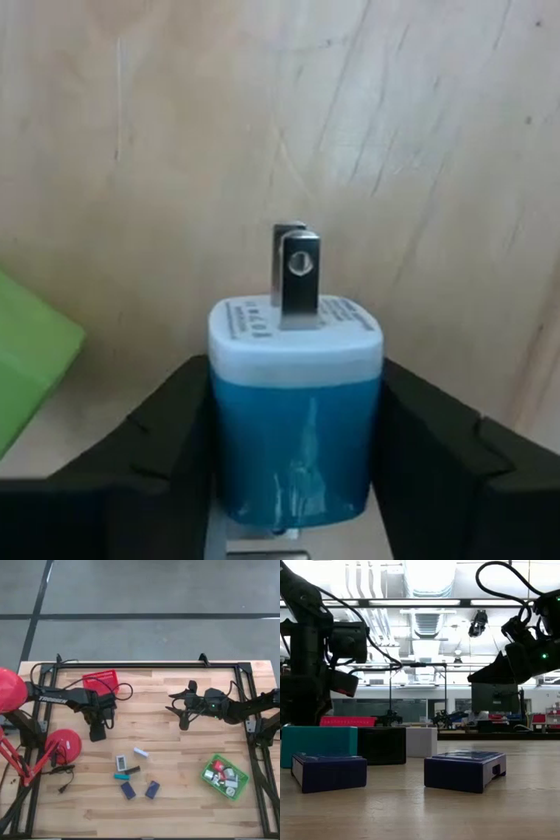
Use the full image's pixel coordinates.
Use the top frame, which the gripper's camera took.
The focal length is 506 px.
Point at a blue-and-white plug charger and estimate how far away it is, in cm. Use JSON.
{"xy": [294, 406], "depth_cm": 7.7}
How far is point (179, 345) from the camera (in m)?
0.11
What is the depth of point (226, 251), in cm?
10.1
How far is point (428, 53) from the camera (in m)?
0.10
